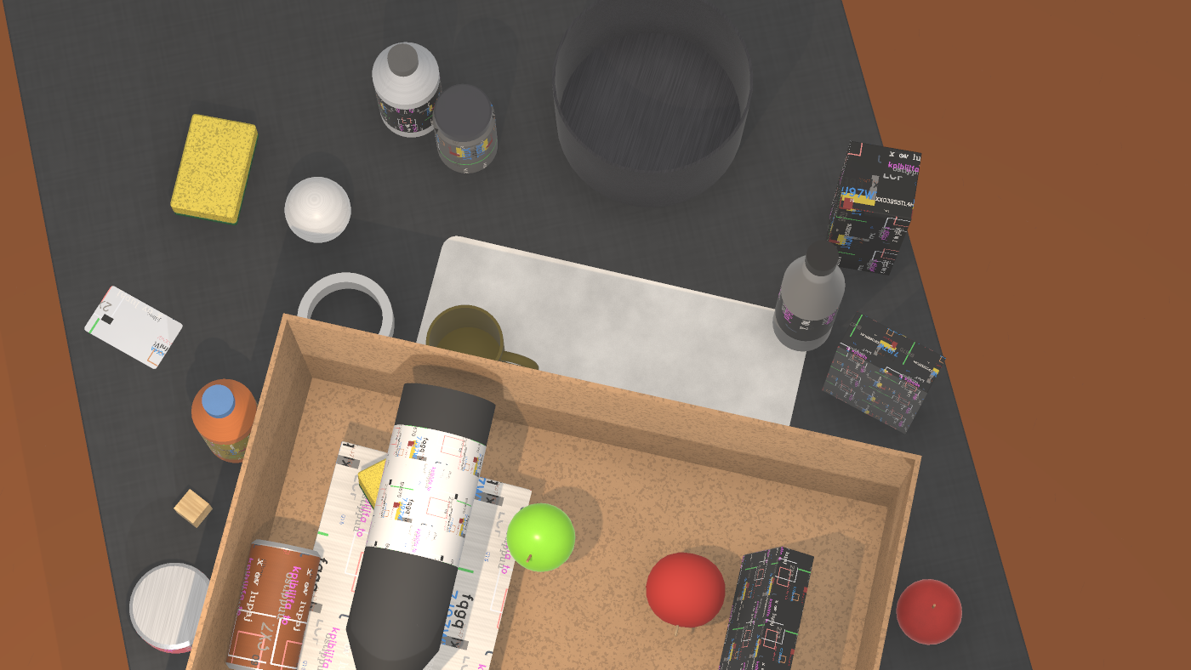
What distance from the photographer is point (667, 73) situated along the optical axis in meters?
2.60

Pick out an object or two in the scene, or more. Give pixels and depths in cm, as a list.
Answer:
- sponge (214, 169): 254.6 cm
- ball (317, 209): 249.7 cm

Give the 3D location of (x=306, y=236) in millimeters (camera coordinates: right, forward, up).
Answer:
(-291, 2514, 99)

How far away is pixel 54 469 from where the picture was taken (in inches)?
130.91

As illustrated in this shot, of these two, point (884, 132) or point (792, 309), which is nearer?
point (792, 309)

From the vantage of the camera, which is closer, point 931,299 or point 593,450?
point 593,450

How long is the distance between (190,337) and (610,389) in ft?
1.60

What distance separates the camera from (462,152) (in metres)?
2.51

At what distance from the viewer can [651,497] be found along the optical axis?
248.3cm

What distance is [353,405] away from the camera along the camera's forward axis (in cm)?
250.7

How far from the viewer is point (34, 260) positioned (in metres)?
3.40

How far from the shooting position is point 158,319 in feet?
8.31

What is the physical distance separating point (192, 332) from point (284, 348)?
237 mm

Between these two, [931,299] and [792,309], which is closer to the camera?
[792,309]

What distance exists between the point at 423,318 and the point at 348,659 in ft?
1.21

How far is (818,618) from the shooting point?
8.042ft

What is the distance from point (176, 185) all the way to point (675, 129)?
0.51 meters

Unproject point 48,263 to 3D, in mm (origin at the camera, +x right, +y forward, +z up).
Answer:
(-744, 3401, 98)
